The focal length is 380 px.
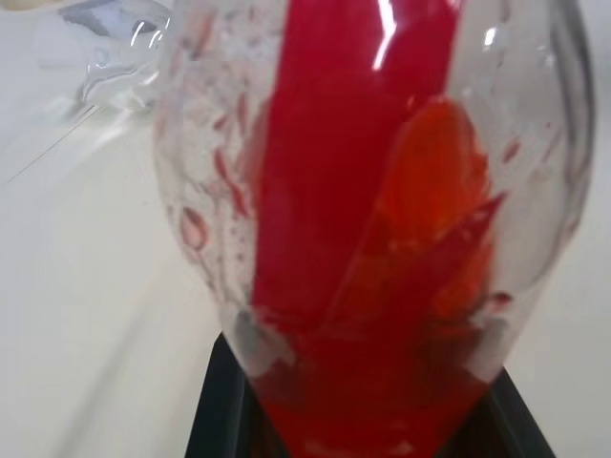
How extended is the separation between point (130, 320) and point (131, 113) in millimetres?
177

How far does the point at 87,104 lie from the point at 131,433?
24.8 cm

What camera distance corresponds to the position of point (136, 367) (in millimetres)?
140

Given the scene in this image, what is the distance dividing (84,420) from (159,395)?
0.027 meters

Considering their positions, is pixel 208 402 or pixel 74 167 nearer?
pixel 208 402

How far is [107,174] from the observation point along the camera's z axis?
227 millimetres

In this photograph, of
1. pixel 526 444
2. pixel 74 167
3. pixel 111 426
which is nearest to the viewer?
pixel 526 444

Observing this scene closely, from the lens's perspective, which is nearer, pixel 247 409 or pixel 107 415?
pixel 247 409

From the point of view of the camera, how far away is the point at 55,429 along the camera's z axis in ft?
0.423

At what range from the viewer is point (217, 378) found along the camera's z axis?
0.067 metres

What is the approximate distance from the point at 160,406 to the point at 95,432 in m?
0.023

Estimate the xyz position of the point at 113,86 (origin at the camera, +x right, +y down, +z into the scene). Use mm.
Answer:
(-133, -100, 257)

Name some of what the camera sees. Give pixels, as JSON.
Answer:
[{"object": "drink", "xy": [326, 190]}]

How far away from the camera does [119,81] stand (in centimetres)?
25.4

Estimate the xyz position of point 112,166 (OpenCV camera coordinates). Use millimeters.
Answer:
(-120, -40, 231)

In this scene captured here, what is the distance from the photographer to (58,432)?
0.421 feet

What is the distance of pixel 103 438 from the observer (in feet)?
0.412

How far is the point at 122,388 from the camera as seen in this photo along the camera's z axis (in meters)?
0.136
